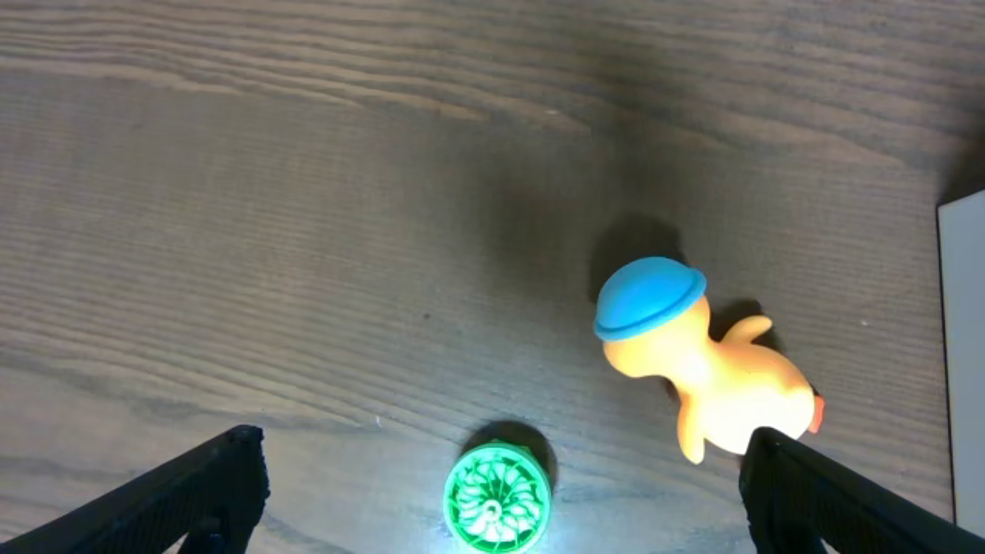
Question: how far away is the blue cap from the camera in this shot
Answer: Approx. 8.4 inches.

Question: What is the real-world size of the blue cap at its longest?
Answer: Approx. 1.9 inches.

